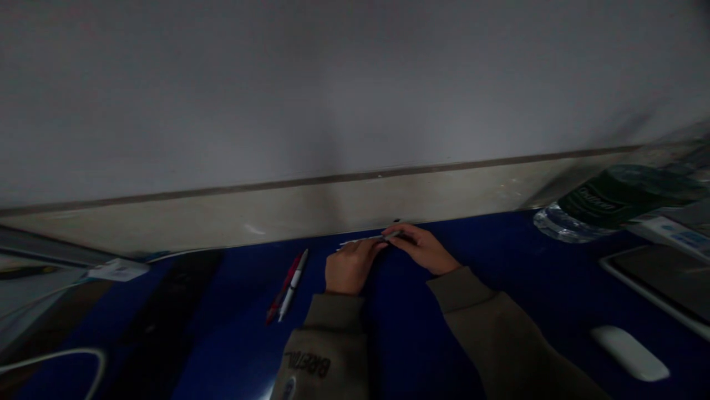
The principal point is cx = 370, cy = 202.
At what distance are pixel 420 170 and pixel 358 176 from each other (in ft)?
0.317

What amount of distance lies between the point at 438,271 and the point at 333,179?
25.2 centimetres

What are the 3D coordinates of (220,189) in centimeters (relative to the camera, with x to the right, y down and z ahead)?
(-21.6, -2.5, 26.0)

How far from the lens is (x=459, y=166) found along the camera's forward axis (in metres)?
0.286

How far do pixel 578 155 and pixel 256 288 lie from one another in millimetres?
662

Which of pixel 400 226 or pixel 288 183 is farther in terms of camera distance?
pixel 400 226

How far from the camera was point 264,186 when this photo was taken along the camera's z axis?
10.35 inches

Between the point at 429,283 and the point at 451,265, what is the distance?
5.3 cm

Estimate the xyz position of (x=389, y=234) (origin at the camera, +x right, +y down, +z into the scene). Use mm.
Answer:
(37, 79, 340)

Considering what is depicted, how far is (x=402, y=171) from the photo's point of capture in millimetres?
275

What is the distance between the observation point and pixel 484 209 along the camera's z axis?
40.8cm

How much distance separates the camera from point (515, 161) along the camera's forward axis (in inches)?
11.68

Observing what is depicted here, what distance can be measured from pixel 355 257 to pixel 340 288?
0.207 ft

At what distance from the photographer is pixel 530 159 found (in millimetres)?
298

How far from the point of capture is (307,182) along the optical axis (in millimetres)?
267

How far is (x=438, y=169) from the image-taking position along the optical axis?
283 mm

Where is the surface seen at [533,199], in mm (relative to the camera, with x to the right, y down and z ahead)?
(368, -10, 406)

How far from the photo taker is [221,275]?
0.353 meters

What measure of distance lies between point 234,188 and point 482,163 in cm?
38.1
